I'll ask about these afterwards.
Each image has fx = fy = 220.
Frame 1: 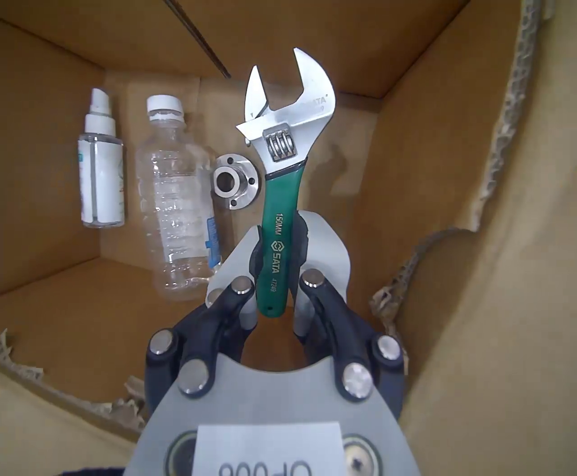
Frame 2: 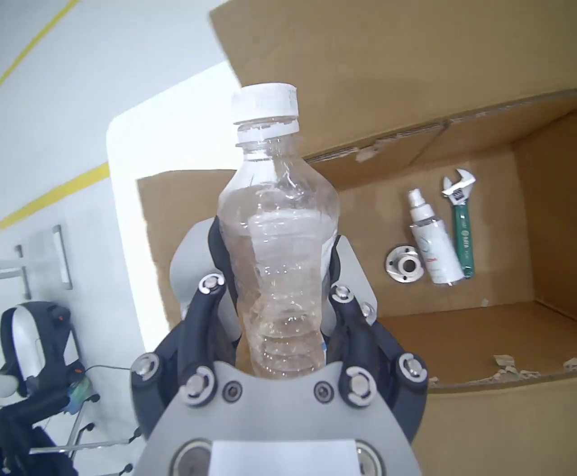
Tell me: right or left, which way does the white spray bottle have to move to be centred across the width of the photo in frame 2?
Left.
